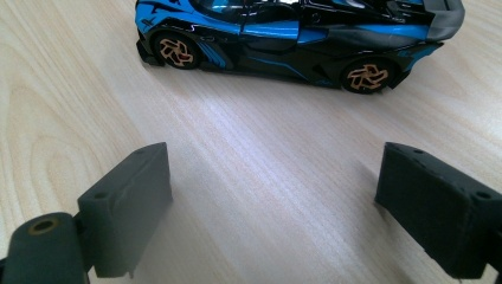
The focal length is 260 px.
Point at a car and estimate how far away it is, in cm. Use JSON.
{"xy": [349, 44], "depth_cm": 10.4}
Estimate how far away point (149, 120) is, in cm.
11.9
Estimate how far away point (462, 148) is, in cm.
11.0
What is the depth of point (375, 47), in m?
0.103
